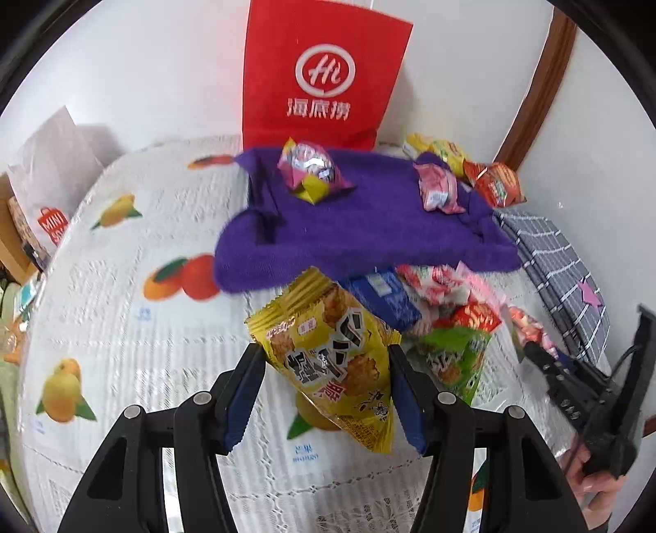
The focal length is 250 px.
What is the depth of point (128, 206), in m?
0.252
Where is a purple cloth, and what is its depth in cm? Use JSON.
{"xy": [376, 224], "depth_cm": 28.9}
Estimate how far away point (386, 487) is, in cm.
13.1
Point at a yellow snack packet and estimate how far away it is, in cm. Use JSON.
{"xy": [317, 335], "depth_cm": 10.0}
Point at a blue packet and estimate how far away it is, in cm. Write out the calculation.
Position in the image: (379, 291)
Endpoints: (364, 275), (416, 321)
Apparent span = sqrt((416 - 364)^2 + (321 - 275)^2) = 69 px
Real span ≈ 5.6 cm
Depth = focal length * real span / apparent span = 250 * 5.6 / 69 = 20.3 cm
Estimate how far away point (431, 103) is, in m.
0.416
